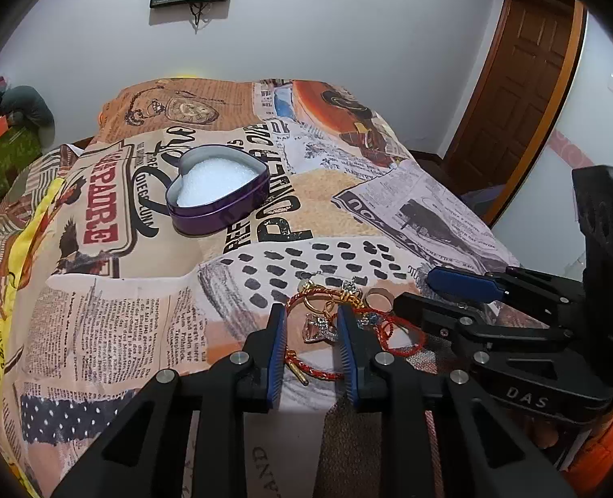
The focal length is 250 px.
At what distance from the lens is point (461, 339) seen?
0.309 feet

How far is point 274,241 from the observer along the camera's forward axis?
7.20 inches

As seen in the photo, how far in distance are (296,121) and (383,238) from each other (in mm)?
357

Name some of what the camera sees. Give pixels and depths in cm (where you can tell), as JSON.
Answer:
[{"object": "open purple heart-shaped tin", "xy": [217, 191], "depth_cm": 21.4}, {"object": "wooden door", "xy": [526, 90]}, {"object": "clear crystal pendant", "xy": [320, 327]}, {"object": "bedspread", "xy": [122, 311], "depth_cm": 13.9}]

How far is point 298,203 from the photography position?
0.22m

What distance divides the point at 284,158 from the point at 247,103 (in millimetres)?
416

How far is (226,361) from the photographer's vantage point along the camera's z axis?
0.07m

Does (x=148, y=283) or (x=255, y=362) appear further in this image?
(x=148, y=283)

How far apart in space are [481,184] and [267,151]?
1.96 meters

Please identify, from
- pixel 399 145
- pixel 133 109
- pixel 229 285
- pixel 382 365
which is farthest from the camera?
pixel 399 145

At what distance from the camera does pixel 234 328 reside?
12.9cm

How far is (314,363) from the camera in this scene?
0.388 feet

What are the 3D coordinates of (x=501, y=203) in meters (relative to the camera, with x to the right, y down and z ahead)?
(0.968, -0.228, 0.934)

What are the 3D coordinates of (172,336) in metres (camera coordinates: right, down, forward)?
(-0.078, 0.051, 0.123)

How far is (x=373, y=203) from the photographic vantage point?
10.23 inches

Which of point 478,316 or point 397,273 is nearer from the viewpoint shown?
point 478,316

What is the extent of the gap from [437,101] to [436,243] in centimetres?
197.7

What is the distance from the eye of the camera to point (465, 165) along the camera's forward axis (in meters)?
1.70
